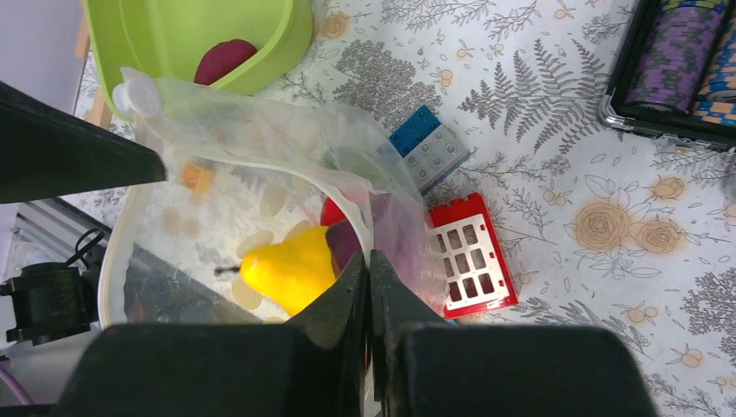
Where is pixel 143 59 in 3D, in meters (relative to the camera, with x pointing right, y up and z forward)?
(-0.299, 0.201, 0.487)

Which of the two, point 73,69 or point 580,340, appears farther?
point 73,69

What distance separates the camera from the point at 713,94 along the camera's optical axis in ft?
0.85

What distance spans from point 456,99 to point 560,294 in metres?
0.20

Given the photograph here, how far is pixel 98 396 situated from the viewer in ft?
0.10

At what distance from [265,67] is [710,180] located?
40.0cm

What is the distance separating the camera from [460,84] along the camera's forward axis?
1.178 ft

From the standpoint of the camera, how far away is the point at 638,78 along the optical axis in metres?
0.27

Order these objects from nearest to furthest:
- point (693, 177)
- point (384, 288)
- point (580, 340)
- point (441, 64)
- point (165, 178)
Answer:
point (580, 340) < point (384, 288) < point (165, 178) < point (693, 177) < point (441, 64)

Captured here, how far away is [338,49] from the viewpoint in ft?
1.34

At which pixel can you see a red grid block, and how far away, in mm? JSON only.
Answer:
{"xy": [469, 252], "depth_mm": 324}

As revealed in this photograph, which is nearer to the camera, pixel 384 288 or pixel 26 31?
pixel 384 288

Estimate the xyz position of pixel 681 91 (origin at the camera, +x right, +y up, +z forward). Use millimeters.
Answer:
(215, 84, 258)

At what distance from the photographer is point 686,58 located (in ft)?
0.84

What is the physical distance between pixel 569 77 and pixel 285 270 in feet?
0.94

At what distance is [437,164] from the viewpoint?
337mm

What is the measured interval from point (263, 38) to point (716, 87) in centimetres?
42.8

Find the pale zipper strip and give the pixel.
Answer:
(286, 171)

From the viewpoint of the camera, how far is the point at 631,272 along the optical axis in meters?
0.31
